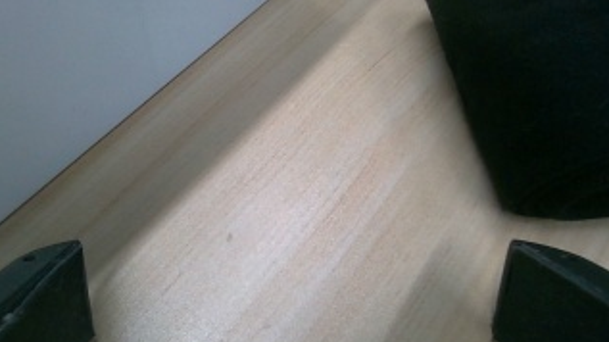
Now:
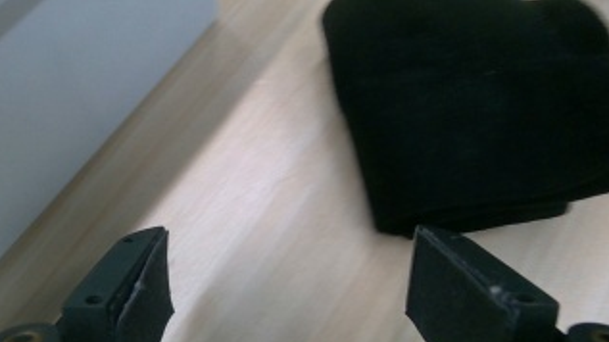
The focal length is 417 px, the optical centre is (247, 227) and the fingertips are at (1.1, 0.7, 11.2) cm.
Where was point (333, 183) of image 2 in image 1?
[439, 155]
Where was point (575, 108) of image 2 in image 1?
out of view
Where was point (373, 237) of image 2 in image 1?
[499, 220]
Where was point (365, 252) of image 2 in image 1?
[490, 238]
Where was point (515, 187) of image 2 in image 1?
out of view
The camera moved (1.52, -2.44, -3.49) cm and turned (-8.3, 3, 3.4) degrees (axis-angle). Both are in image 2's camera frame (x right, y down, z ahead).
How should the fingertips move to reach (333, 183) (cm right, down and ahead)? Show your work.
Same point in image 1: (439, 155)
Lens distortion: small
Corrected for the turn = (439, 155) rotated by (8.3, -3, -3.4) degrees = (413, 82)
Shift in y = 82 − 183 = -101 px
Pixels from centre = 82 − 227 = -145 px
Depth = (focal length × move down − pixels from centre × move ahead) ÷ shift = (417 × (-2.44) − (-145) × (-3.49)) ÷ (-101) = (-1017.48 − 506.05) ÷ (-101) = -1523.53 ÷ (-101) = 15.1 cm
Right of the camera = (x − centre x) × depth ÷ focal length = (333 − 247) × 15.1 ÷ 417 = 3.1 cm
Down from the camera = (y − centre y) × depth ÷ focal length = (183 − 227) × 15.1 ÷ 417 = -1.6 cm
Offset = (right, down, depth) − fingertips = (3.1, -1.6, 15.1) − (1.1, 0.7, 11.2) = (2.0, -2.3, 3.9) cm
If I closed now, would that point be between the fingertips? no
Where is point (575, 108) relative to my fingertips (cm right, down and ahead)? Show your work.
Same point in image 1: out of view, so can't triangulate
Depth by eye ≈ 12.0 cm
Right of the camera = (x − centre x) × depth ÷ focal length = (575 − 247) × 12.0 ÷ 417 = 9.4 cm
Down from the camera = (y − centre y) × depth ÷ focal length = (108 − 227) × 12.0 ÷ 417 = -3.4 cm
Offset = (right, down, depth) − fingertips = (9.4, -3.4, 12.0) − (1.1, 0.7, 11.2) = (8.3, -4.1, 0.8) cm
If I closed now, would that point be between the fingertips? no
